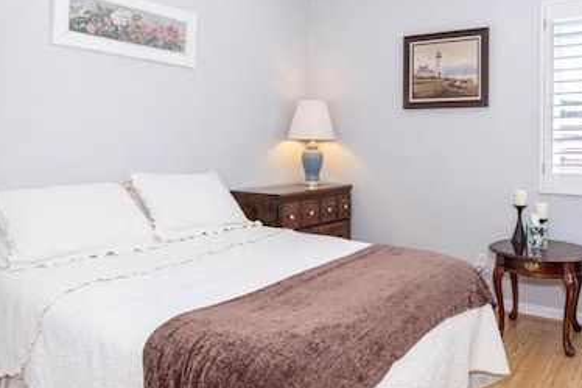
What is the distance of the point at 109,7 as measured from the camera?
2950 mm

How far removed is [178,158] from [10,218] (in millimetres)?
1201

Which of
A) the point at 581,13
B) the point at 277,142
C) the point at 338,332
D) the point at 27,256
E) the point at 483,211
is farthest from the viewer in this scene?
the point at 277,142

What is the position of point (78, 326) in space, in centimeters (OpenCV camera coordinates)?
(-66, 41, 176)

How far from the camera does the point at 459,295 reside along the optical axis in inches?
81.2

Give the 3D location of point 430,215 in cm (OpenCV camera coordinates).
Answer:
(108, 17, 374)

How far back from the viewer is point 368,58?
13.0ft

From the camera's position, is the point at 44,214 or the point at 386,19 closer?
the point at 44,214

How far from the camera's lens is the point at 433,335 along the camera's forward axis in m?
1.86

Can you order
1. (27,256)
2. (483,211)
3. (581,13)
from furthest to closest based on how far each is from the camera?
(483,211)
(581,13)
(27,256)

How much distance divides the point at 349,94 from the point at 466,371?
259 cm

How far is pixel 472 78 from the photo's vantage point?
340 cm

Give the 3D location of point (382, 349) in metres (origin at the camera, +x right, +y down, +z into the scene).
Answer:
(0.29, 0.48, 1.57)

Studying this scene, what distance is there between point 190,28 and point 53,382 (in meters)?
2.31

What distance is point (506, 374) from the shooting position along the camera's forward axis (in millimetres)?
2234

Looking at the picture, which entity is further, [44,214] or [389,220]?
[389,220]

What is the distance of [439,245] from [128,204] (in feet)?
7.25

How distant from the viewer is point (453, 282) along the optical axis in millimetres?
2065

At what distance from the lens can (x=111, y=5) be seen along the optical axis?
9.70 feet

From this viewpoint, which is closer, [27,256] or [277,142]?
[27,256]

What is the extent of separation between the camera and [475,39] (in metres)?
3.36

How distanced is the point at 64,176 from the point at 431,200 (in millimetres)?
2428

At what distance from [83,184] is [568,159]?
9.56 feet
